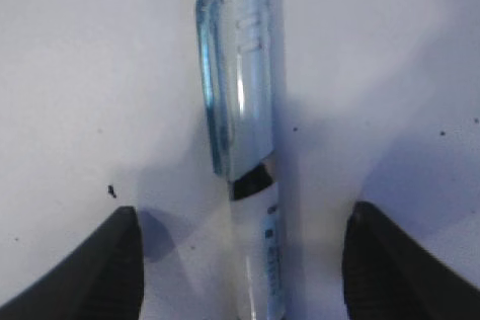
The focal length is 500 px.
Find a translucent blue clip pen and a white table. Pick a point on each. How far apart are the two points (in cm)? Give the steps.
Translucent blue clip pen: at (245, 124), depth ≈ 11.2 cm
White table: at (42, 43), depth ≈ 11.7 cm
Gap in the image plane ≈ 5.1 cm
Depth gap = 11.7 − 11.2 = 0.5 cm
Total distance = √(gap in the image plane² + depth gap²) = √(5.1² + 0.5²) = 5.1 cm
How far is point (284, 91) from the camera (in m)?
0.116
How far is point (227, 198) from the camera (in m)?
0.123
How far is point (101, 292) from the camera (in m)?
0.090
